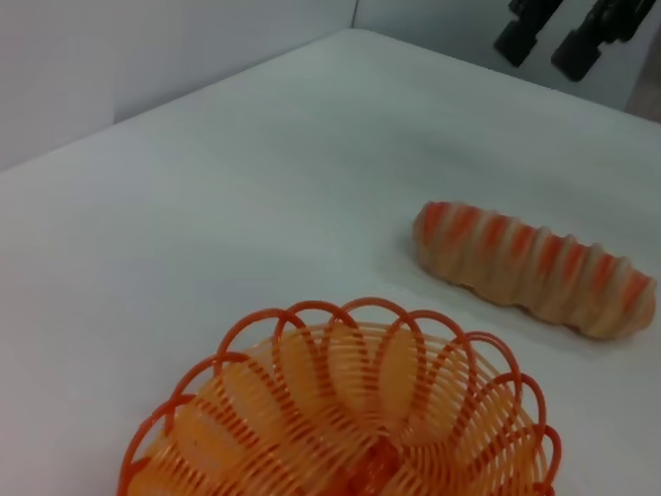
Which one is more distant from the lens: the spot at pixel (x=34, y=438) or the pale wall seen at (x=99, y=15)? The pale wall seen at (x=99, y=15).
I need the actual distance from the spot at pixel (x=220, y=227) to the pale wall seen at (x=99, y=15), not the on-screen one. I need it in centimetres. 15.8 cm.
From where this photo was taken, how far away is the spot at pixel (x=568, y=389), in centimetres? 40.4 cm.
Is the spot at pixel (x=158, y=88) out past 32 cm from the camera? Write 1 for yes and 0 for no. 1
